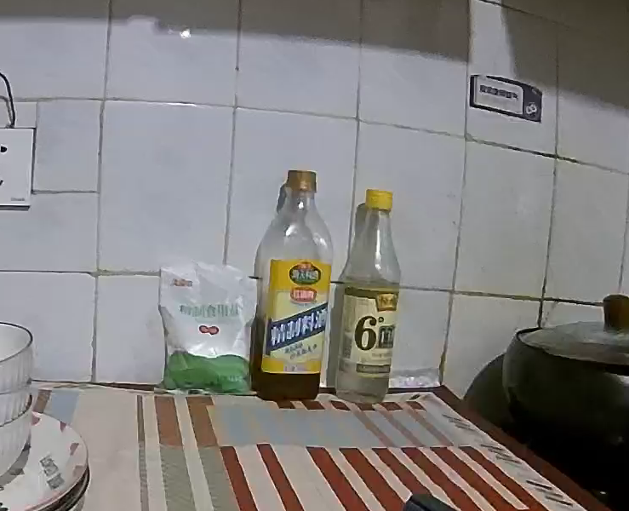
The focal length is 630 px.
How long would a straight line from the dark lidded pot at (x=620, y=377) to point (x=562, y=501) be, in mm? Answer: ~167 millimeters
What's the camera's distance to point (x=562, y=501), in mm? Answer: Maybe 509 millimeters.
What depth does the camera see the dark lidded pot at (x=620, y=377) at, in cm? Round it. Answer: That's 61 centimeters.
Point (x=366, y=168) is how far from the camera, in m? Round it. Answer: It's about 0.79 meters away.
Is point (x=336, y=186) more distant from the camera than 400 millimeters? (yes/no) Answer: yes
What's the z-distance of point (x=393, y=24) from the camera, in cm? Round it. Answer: I'd say 78 centimeters.
